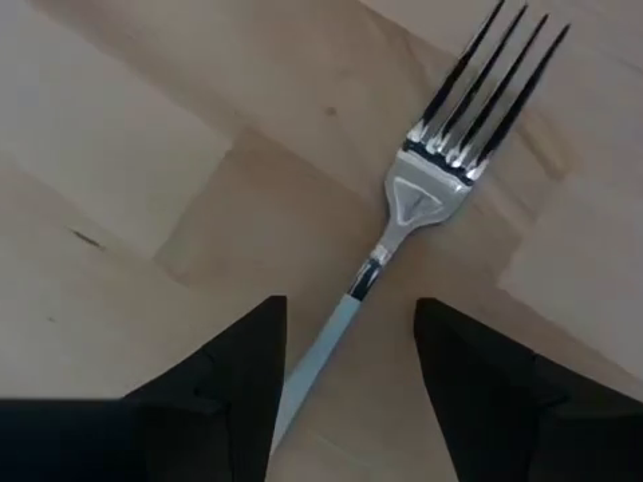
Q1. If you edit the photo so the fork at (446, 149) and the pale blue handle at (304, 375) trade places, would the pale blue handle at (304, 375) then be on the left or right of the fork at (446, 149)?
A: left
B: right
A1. B

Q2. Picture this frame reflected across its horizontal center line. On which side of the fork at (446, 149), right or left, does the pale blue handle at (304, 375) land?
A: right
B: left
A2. B

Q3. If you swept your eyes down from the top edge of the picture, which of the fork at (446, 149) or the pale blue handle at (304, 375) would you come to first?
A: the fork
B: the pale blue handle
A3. A

